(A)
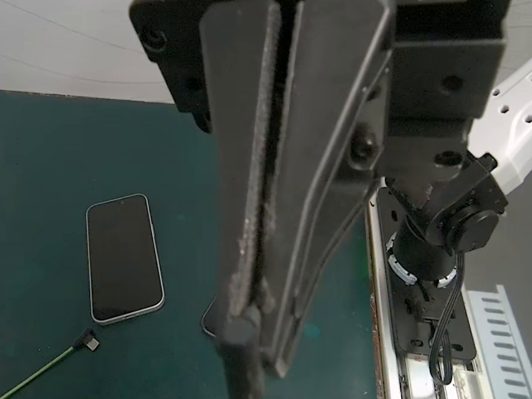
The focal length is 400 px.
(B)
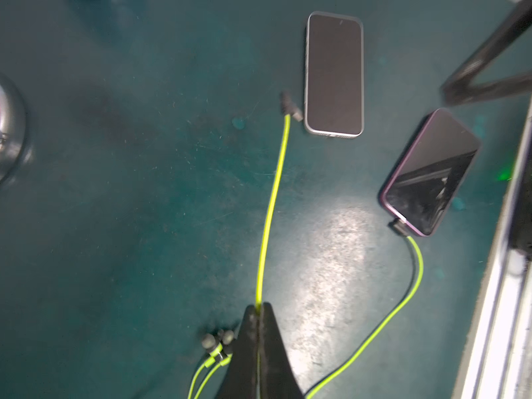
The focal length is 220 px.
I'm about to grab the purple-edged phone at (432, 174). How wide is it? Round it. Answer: 3 inches
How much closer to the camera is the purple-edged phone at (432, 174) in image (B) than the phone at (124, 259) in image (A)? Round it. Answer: 6 inches
